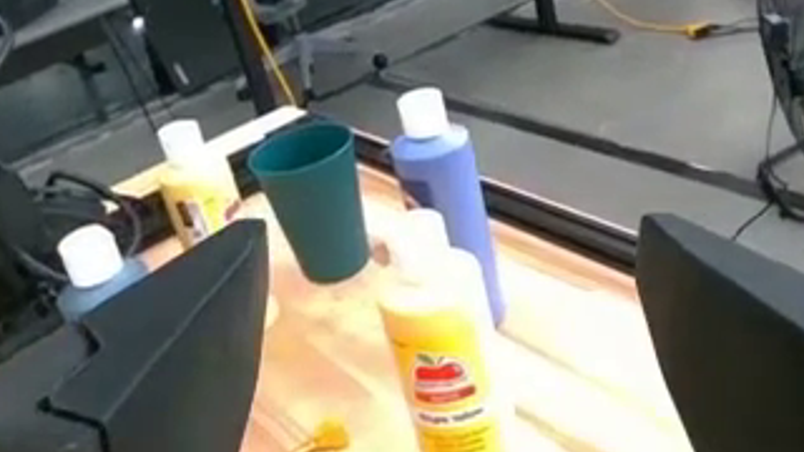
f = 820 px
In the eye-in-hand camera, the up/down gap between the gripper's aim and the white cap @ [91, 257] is 16.9 cm down.
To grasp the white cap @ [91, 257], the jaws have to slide left.
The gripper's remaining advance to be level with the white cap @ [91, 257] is 27.5 cm.
